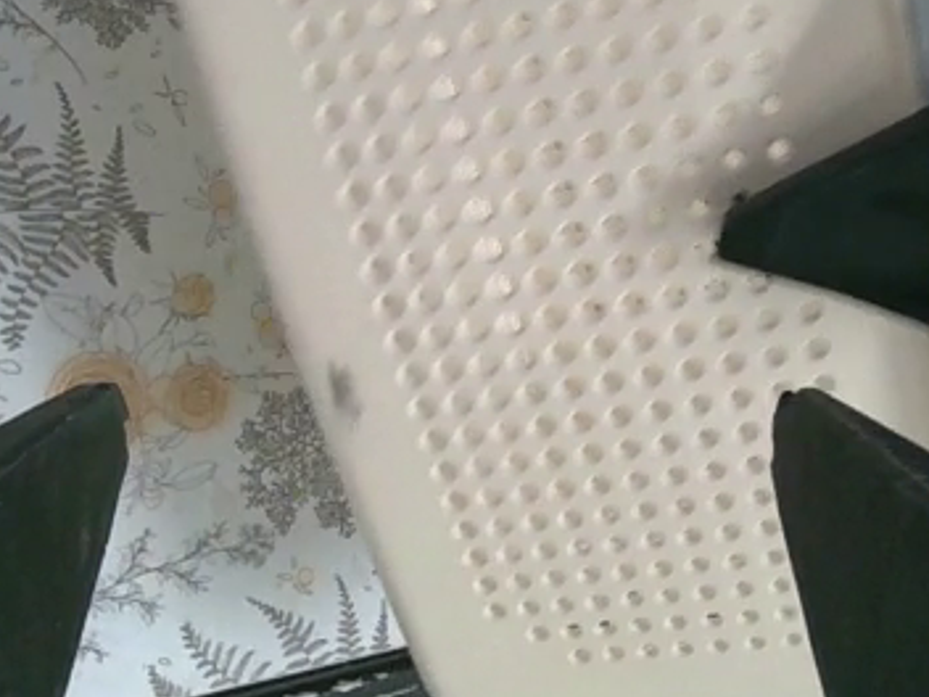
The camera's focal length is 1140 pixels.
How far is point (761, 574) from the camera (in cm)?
29.9
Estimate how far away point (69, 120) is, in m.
0.423
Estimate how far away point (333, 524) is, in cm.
48.4
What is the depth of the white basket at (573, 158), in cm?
27.4
